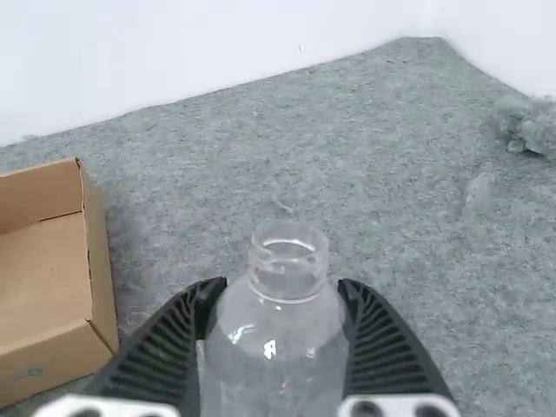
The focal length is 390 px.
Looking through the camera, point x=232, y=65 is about 48.2 centimeters away.
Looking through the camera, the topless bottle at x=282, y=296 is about 10.8 centimeters away.
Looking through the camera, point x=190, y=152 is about 40.6 centimeters away.
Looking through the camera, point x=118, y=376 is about 8.1 centimeters away.
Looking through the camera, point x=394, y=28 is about 56.5 centimeters away.
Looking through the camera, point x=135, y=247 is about 31.9 centimeters away.
